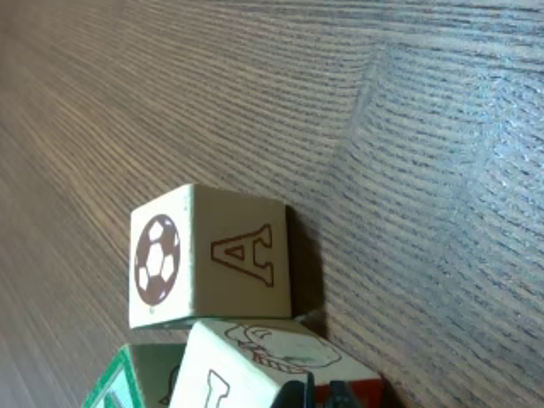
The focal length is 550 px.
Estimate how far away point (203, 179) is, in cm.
17.7
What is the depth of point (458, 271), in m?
0.11
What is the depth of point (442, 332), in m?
0.11
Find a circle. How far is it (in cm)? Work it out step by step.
Pixel: (158, 240)
Edge pixels: (157, 215), (157, 303)
Span in the image = 303 - 215 = 88 px
True span ≈ 2.1 cm
Distance from the camera = focal length × true span / span in the image = 550 × 2.1 / 88 = 13.1 cm
